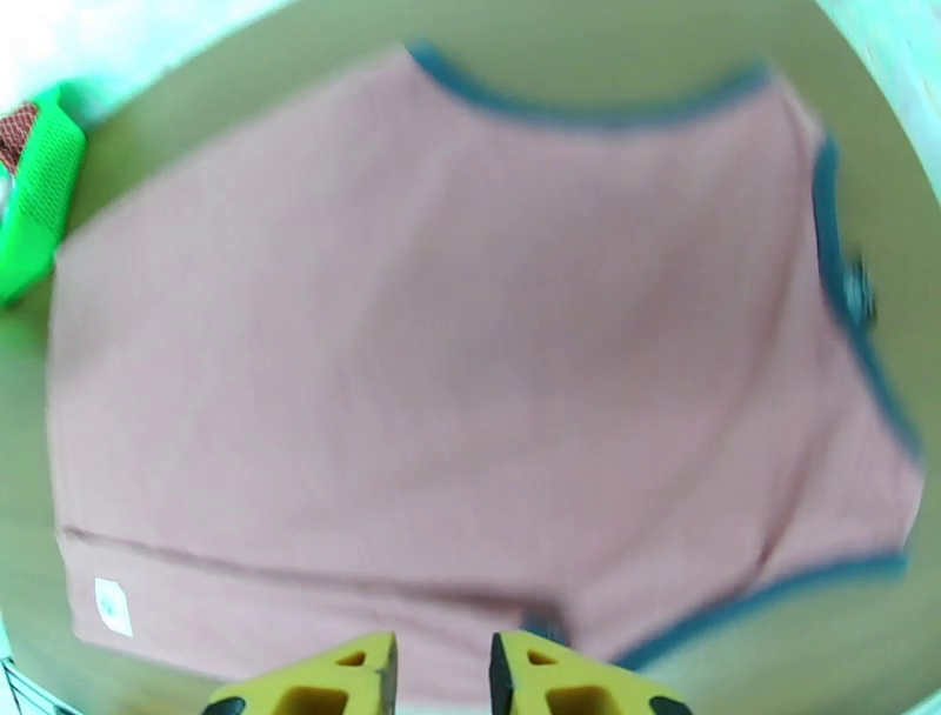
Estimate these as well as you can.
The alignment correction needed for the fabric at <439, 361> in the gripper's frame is 11mm to the left and 23mm down.
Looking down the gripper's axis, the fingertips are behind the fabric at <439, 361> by 186mm.
